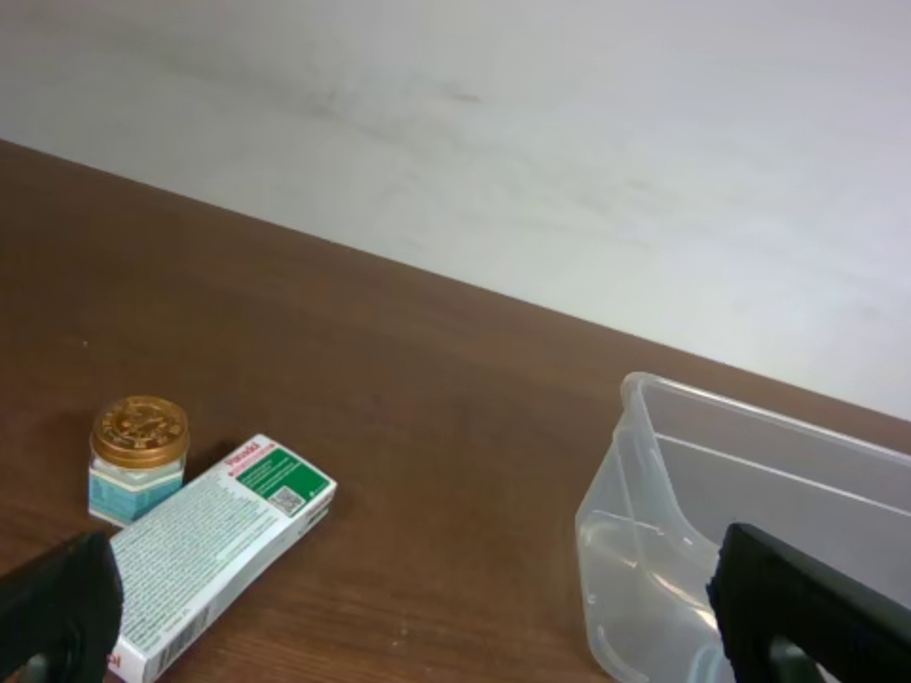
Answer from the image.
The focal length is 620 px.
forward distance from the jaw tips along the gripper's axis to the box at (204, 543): 11.9 centimeters.
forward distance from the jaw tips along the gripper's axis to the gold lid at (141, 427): 15.2 centimeters.
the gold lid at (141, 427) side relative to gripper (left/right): Left.
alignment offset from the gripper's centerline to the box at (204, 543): 8.9 centimeters to the left / 11.2 centimeters down.
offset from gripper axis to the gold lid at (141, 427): 12.2 centimeters to the left / 7.8 centimeters down.
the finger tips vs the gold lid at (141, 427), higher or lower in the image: Lower.
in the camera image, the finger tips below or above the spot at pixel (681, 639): Above.
